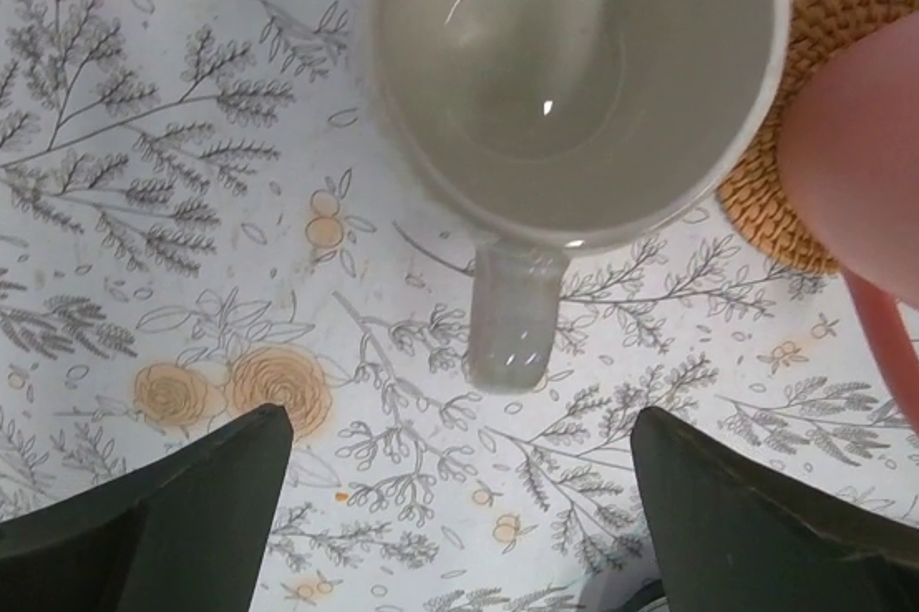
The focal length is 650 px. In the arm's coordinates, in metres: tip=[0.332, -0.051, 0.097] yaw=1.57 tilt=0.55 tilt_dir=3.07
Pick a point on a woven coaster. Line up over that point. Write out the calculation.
Woven coaster: pixel (853, 4)
Going straight down, the gripper lands at: (452, 309)
Offset right in the picture ≈ 0.123 m
Offset up in the picture ≈ 0.100 m
Picture right, in the arm's axes = (cos(yaw), sin(yaw)) = (cos(1.57), sin(1.57)) = (0.001, 1.000)
Picture up, in the arm's axes = (-sin(yaw), cos(yaw)) = (-1.000, 0.001)
Move = offset right × picture right + offset up × picture up = 0.123 × (0.001, 1.000) + 0.100 × (-1.000, 0.001) = (-0.100, 0.123) m
New position = tip + move = (0.332, -0.051) + (-0.100, 0.123) = (0.232, 0.072) m
Length of the move = √((-0.100)² + 0.123²) = 0.159 m
Lined up before the move (within 0.02 m)? 0.159 ≥ 0.02, so no
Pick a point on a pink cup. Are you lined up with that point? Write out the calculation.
Pink cup: pixel (889, 153)
Going straight down, the gripper lands at: (452, 309)
Offset right in the picture ≈ 0.097 m
Offset up in the picture ≈ 0.059 m
Picture right, in the arm's axes = (cos(yaw), sin(yaw)) = (cos(1.57), sin(1.57)) = (0.001, 1.000)
Picture up, in the arm's axes = (-sin(yaw), cos(yaw)) = (-1.000, 0.001)
Move = offset right × picture right + offset up × picture up = 0.097 × (0.001, 1.000) + 0.059 × (-1.000, 0.001) = (-0.059, 0.097) m
New position = tip + move = (0.332, -0.051) + (-0.059, 0.097) = (0.273, 0.046) m
Length of the move = √((-0.059)² + 0.097²) = 0.114 m
Lined up (within 0.02 m)? 0.114 ≥ 0.02, so no
